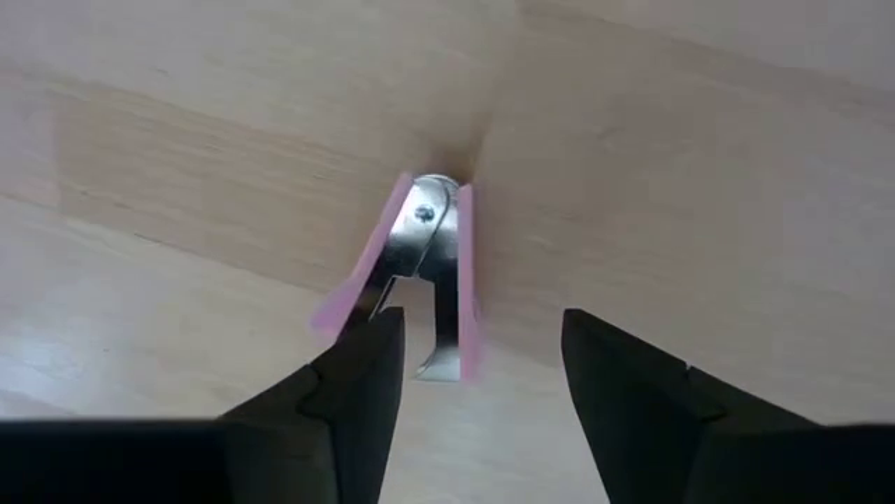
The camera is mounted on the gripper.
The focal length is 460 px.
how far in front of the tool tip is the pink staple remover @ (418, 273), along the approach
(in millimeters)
17
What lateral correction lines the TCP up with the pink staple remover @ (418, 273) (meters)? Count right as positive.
-0.018
